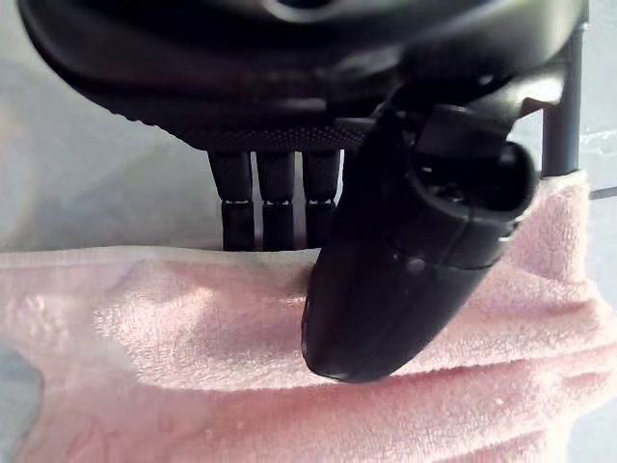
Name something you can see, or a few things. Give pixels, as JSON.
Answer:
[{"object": "towel", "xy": [193, 338]}]

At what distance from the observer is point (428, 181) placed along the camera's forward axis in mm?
54

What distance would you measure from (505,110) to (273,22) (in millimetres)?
41

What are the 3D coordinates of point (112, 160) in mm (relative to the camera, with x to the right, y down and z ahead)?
(-126, -48, 175)

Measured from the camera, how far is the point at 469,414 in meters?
0.104

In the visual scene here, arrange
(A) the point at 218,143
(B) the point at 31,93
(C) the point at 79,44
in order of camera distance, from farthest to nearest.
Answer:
(B) the point at 31,93 → (A) the point at 218,143 → (C) the point at 79,44

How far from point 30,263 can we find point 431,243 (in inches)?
7.33

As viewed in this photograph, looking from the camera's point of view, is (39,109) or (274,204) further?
(39,109)

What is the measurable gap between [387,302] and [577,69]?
0.171 metres

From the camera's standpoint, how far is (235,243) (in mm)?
125

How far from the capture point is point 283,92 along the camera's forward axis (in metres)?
0.048

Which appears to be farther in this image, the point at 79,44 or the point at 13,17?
the point at 13,17

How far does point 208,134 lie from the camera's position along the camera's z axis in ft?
0.208

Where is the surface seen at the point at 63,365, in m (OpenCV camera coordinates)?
(-0.135, 0.064, 0.152)

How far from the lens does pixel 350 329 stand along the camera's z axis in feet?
0.247

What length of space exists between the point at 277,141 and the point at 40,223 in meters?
0.195

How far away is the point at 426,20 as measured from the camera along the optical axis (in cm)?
4.2

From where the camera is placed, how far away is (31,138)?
0.562 feet
